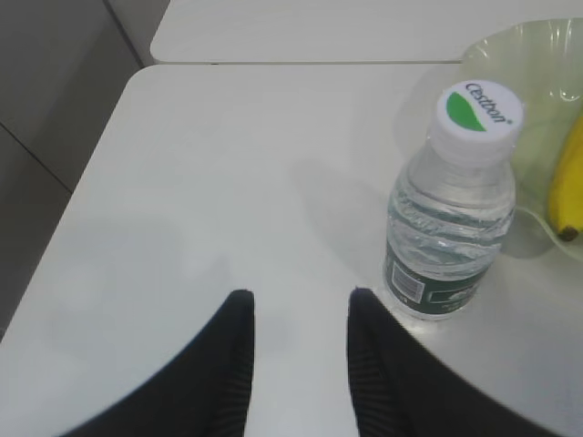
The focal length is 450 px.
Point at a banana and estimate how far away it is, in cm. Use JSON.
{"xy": [566, 193], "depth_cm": 29.9}
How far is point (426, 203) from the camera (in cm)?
20.3
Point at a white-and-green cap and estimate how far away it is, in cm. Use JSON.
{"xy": [476, 125], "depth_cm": 16.1}
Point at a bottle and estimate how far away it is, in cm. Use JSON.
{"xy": [452, 200], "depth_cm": 19.5}
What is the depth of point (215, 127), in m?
0.428
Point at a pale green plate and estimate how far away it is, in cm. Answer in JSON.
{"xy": [535, 58], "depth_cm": 37.3}
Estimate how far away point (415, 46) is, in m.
0.454
